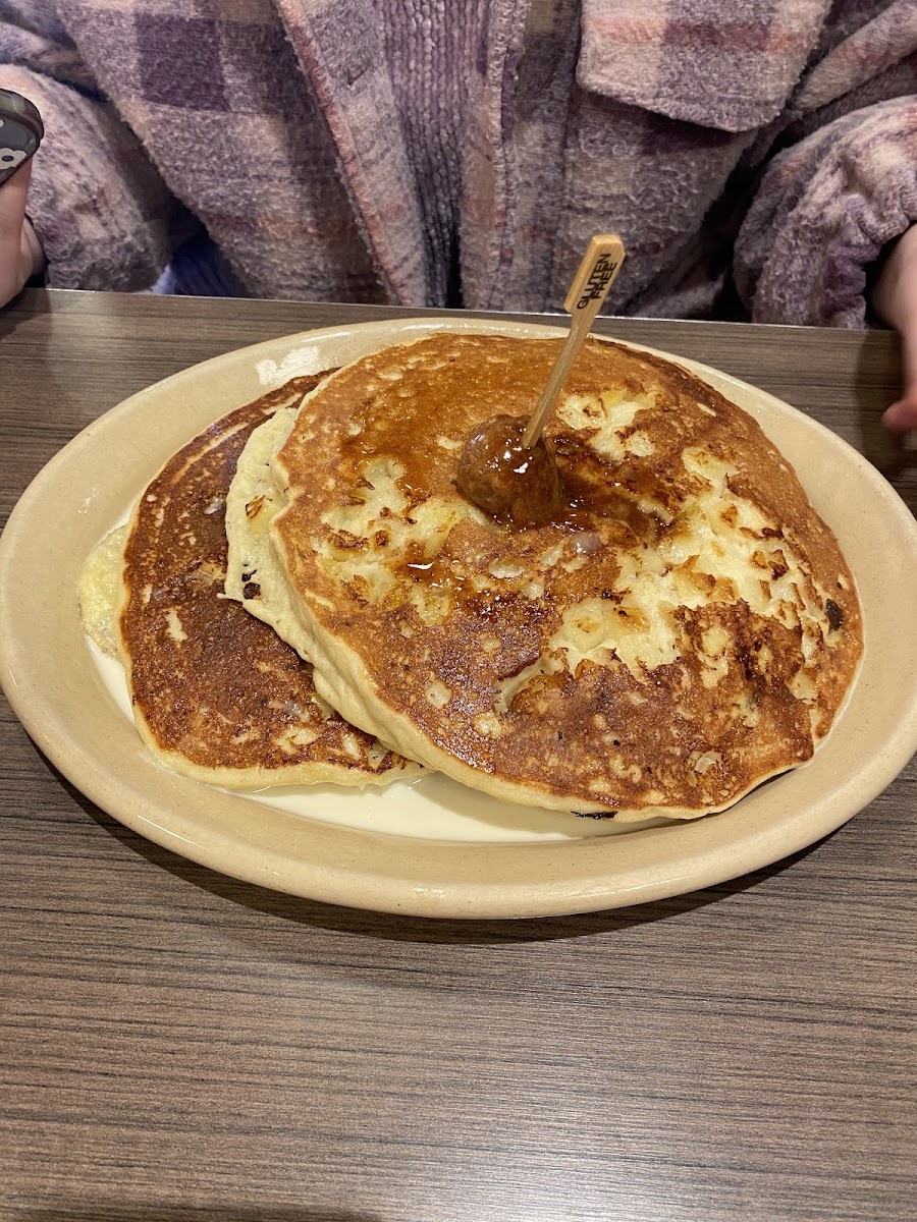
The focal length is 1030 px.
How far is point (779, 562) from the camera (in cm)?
34.1
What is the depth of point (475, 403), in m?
0.357
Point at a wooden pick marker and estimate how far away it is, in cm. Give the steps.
Pixel: (581, 322)
Edges: (527, 448), (612, 233)
Size in pixels = sqrt((612 - 527)**2 + (448 - 233)**2) = 231 px
Real size ~ 6.4 cm
Distance from the camera = focal length * real size / size in pixels = 1030 * 6.4 / 231 = 28.5 cm
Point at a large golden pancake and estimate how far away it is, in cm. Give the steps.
Pixel: (568, 604)
Edges: (239, 471), (846, 686)
Size in pixels = sqrt((846 - 239)**2 + (686 - 471)**2) = 644 px
Real size ~ 20.2 cm
Distance from the camera = focal length * real size / size in pixels = 1030 * 20.2 / 644 = 32.3 cm
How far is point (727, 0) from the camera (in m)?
0.444
